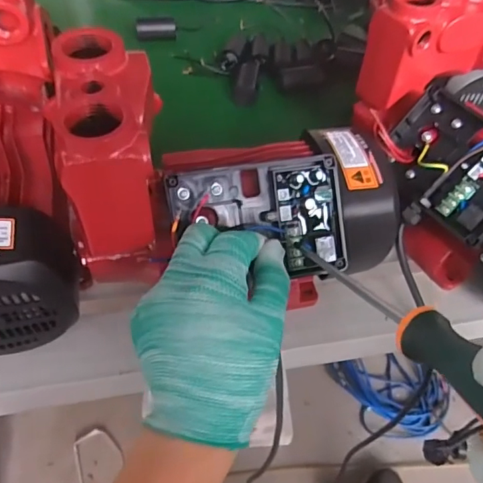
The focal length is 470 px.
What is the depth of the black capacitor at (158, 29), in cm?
68.0
